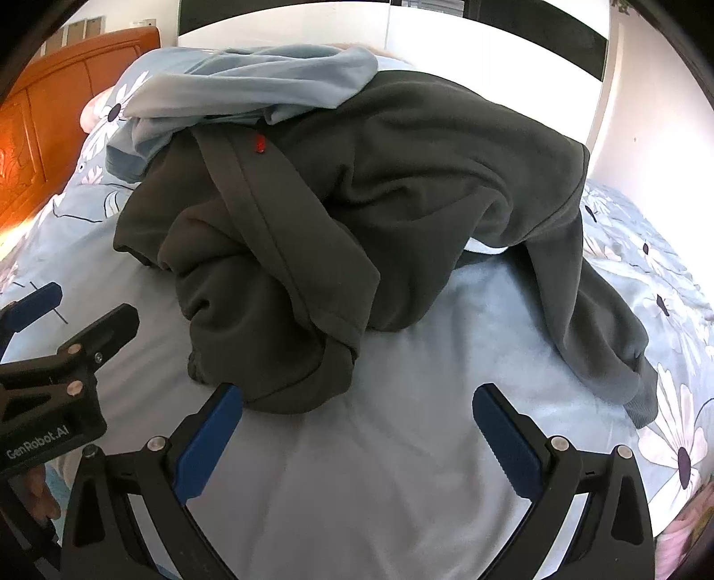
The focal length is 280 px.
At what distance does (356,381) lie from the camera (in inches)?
6.05

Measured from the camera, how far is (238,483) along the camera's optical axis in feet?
0.348

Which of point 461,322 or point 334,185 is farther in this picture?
point 461,322

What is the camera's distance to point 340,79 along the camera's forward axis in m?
0.098

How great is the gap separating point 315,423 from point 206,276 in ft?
0.311

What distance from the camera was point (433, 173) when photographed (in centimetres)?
12.9

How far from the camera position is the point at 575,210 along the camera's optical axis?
12.7cm

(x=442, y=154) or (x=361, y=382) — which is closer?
(x=442, y=154)

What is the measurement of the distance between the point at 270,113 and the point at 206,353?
125mm

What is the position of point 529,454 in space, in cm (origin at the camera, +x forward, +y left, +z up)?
(6.1, -5.2, -4.5)

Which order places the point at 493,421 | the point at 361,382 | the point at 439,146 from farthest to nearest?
the point at 361,382
the point at 439,146
the point at 493,421

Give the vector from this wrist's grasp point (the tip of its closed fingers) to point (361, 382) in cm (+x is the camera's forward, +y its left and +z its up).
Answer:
(2.4, -0.2, -0.8)

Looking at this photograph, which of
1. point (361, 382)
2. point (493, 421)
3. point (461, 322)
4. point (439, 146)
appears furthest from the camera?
point (461, 322)

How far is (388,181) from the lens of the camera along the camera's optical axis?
133 millimetres

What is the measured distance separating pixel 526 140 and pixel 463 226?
66 millimetres

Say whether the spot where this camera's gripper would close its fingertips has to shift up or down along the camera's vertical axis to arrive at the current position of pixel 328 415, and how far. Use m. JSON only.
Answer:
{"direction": "down", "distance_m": 0.022}

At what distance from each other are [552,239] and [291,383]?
191 millimetres

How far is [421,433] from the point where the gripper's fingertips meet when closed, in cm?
4.6

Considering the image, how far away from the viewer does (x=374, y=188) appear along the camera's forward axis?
0.443ft

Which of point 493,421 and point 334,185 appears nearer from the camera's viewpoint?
point 493,421

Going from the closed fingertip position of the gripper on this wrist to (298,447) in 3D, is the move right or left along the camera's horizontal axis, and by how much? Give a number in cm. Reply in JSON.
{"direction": "left", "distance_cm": 3.0}

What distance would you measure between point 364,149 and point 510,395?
16.6 cm

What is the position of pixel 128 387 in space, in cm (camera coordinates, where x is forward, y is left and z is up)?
(13.0, 15.2, -5.5)

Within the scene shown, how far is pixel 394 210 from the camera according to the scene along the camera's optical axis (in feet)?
0.456

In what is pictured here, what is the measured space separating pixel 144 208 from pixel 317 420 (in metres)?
0.170

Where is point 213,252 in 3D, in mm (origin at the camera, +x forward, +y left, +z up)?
(121, 71, 26)

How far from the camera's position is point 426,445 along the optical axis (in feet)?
0.418
